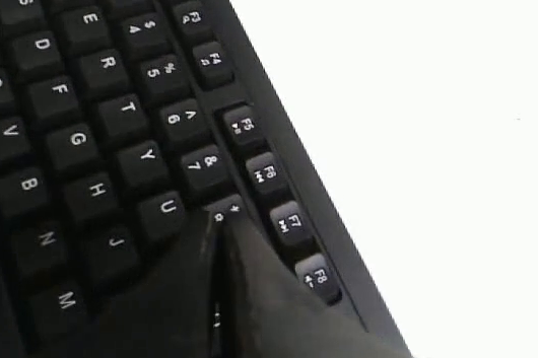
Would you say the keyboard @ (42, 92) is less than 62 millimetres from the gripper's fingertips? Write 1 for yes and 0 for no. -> 0
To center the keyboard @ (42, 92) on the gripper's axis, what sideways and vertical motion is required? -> 58 millimetres to the left, 27 millimetres up
